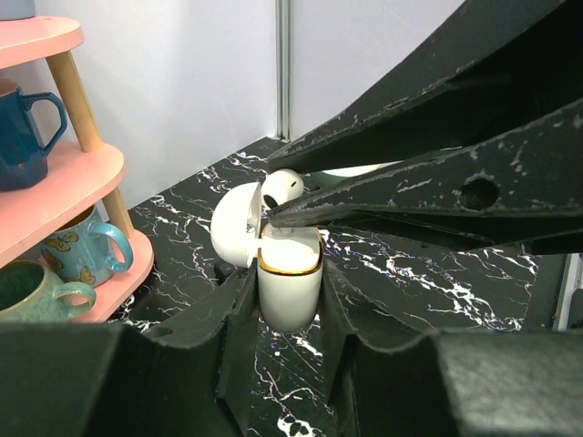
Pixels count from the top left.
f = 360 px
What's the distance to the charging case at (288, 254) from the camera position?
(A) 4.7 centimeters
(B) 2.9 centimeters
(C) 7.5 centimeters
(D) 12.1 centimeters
(D) 12.1 centimeters
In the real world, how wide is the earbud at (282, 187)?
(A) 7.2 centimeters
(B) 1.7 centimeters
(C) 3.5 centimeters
(B) 1.7 centimeters
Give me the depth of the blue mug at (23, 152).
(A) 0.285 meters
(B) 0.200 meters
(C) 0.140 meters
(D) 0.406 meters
(D) 0.406 meters
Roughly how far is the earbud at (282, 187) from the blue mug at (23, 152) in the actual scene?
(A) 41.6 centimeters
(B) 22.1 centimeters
(A) 41.6 centimeters
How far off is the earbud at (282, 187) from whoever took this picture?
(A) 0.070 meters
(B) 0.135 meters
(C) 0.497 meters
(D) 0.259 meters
(B) 0.135 meters
